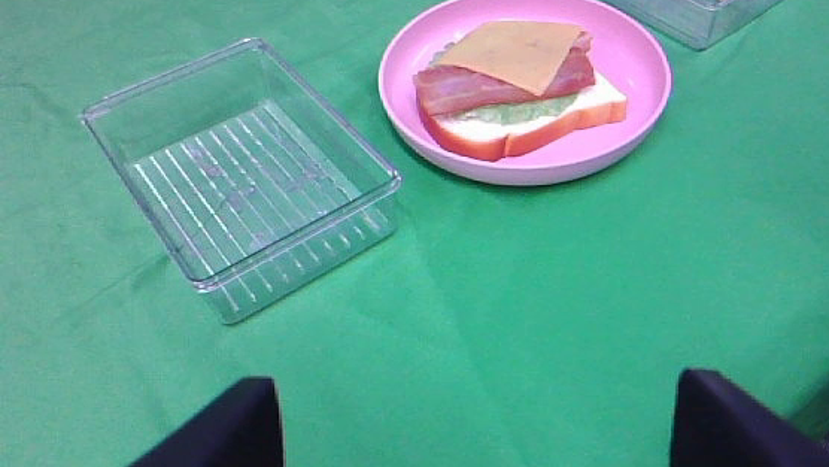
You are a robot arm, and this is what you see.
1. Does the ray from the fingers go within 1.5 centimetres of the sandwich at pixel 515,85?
No.
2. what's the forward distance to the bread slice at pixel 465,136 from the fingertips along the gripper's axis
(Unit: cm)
Roughly 39.0 centimetres.
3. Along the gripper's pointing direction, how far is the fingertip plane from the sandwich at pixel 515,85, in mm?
Roughly 418 millimetres.
